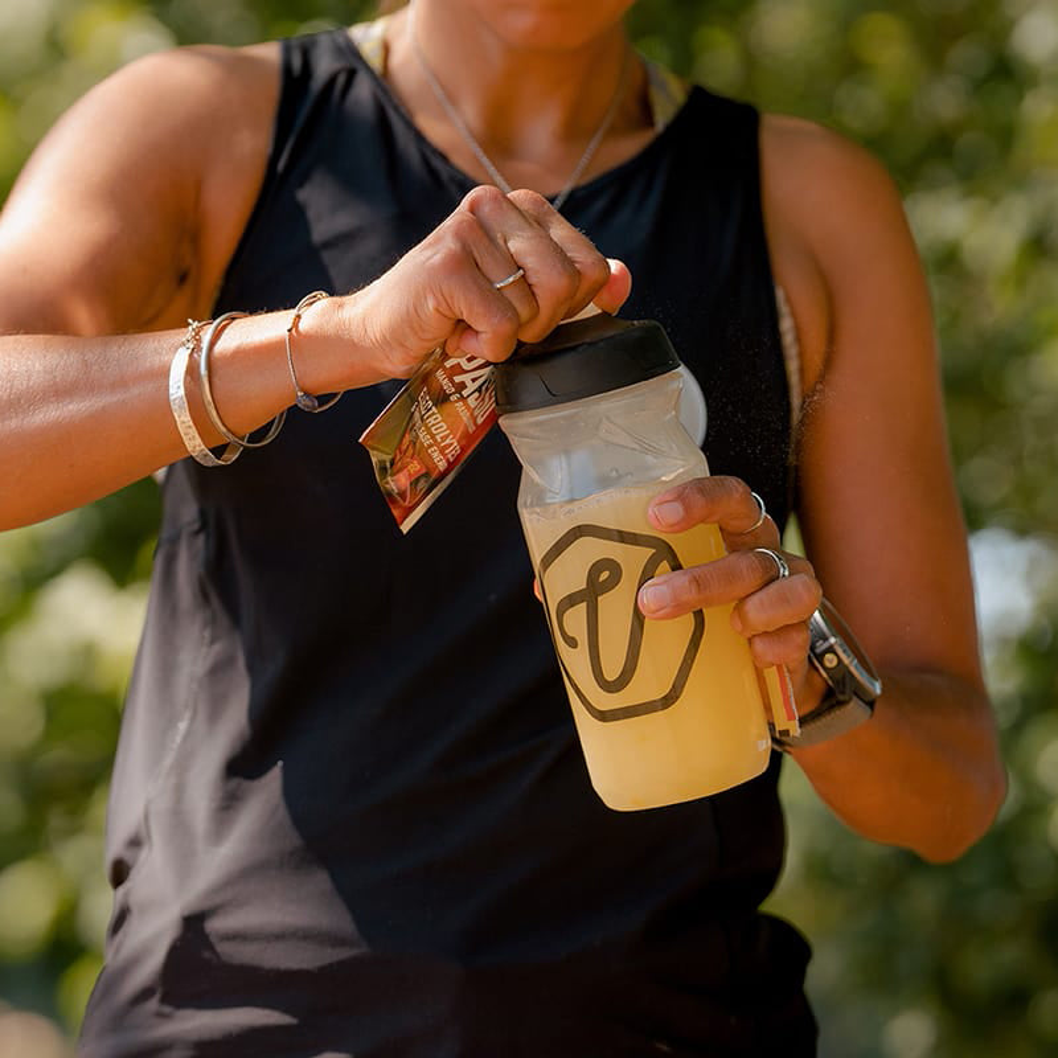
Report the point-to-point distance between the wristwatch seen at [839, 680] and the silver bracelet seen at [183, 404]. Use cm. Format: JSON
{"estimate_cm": 31.4}
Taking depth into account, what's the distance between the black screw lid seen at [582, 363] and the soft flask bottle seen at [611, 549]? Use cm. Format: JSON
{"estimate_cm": 7.1}
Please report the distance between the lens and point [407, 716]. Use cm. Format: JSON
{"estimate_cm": 116.7}
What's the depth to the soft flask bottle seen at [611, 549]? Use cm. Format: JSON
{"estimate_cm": 98.9}
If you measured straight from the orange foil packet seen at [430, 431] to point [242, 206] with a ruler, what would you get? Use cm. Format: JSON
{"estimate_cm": 23.9}
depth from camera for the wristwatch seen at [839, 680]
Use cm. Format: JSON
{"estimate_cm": 113.5}
